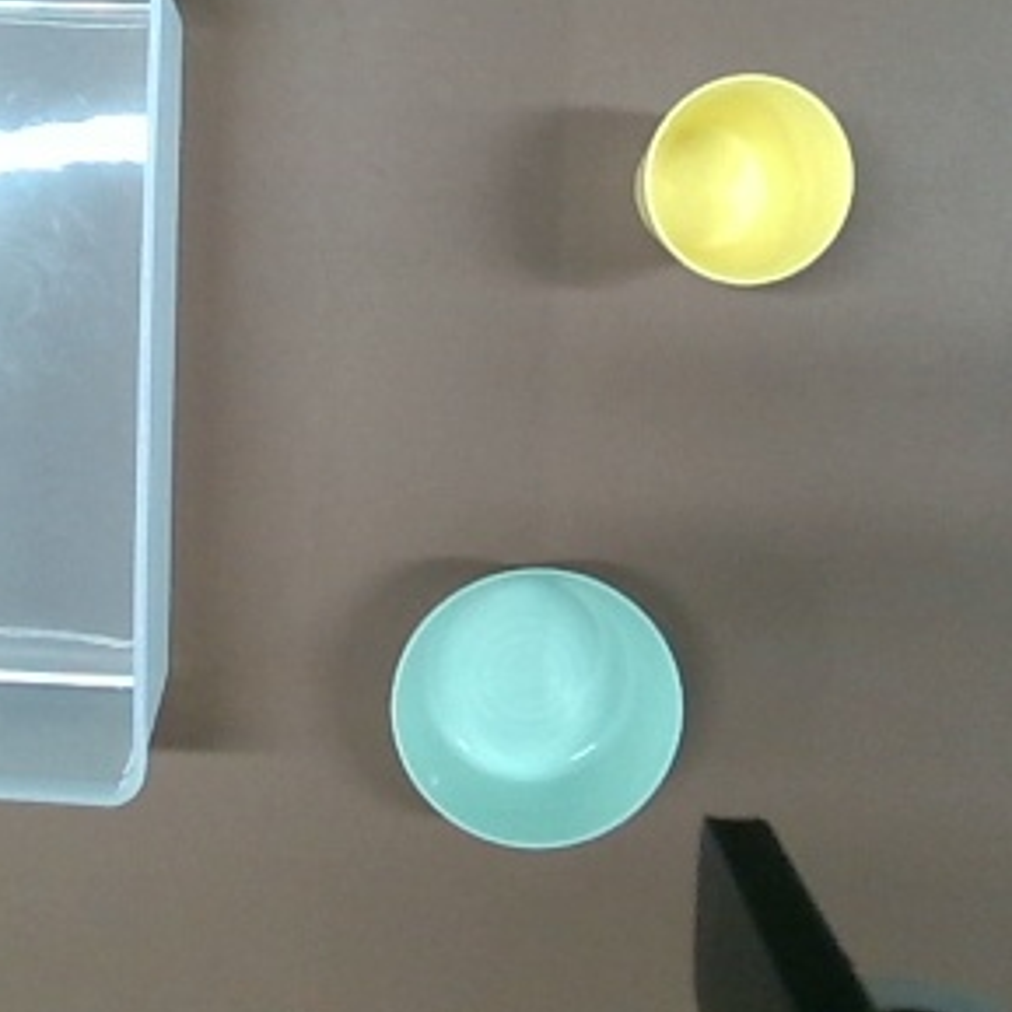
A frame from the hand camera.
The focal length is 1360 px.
Query: Someone directly in front of the camera, looking back at it, wants to face the cup. Should they turn left or right?
Result: Left
Query: Would swinging the camera right bring the cup closer to the middle of the image?
Result: Yes
